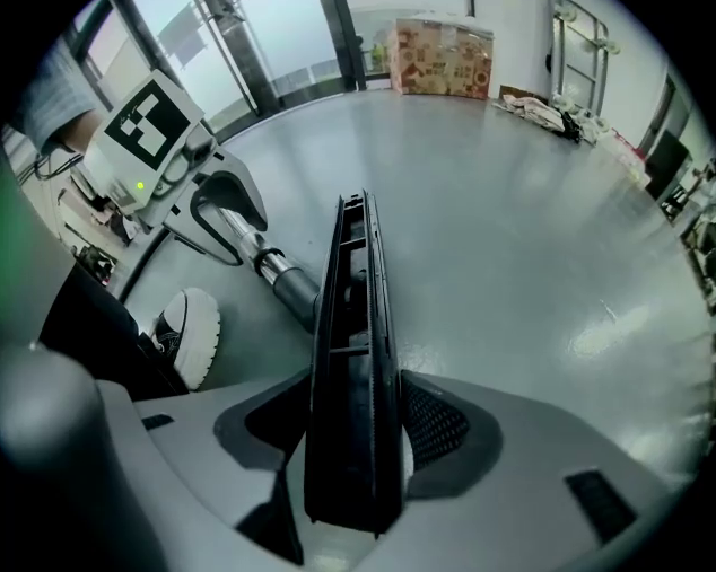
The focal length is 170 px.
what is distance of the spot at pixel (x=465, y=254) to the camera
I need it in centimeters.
approx. 17.0 centimeters
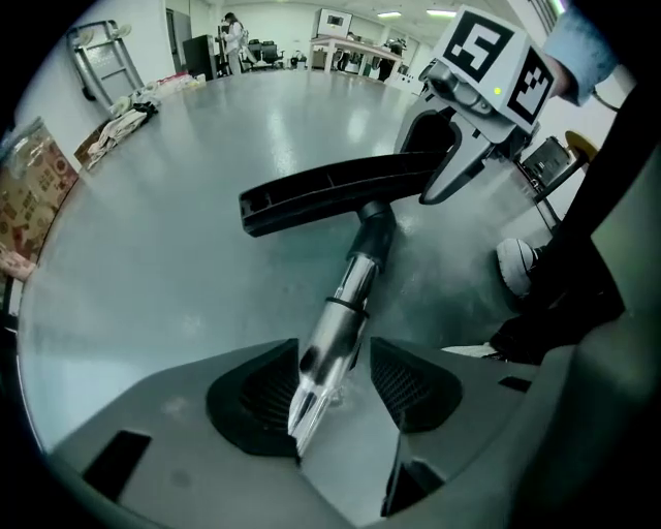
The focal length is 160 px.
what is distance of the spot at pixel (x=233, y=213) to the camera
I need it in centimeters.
approx. 16.8 centimeters
